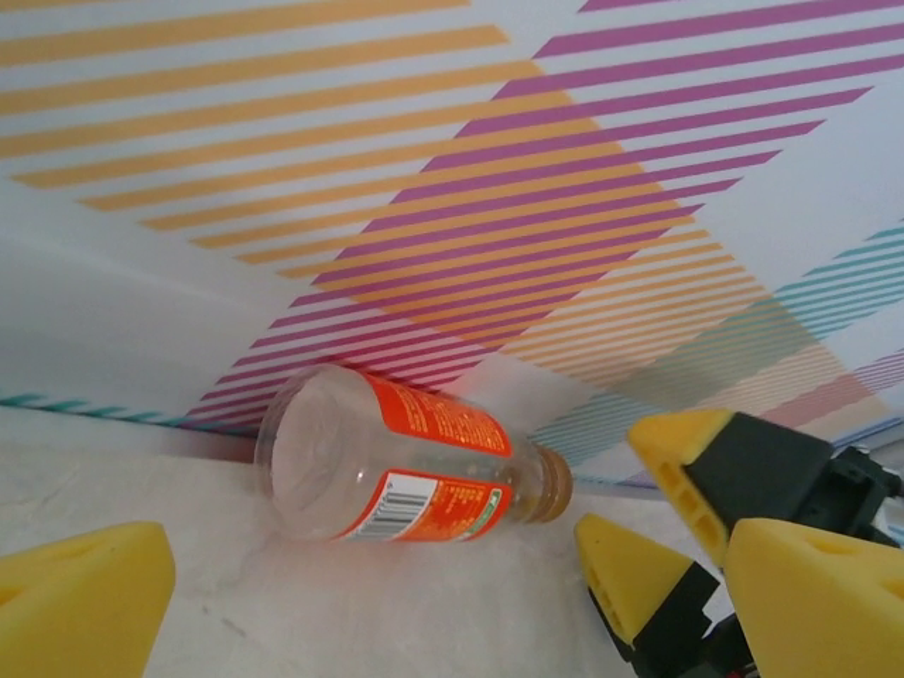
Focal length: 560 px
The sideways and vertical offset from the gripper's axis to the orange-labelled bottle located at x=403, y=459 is 1.4 cm to the left and 4.0 cm down.
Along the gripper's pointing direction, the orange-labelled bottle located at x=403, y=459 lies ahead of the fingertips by 7.6 cm.
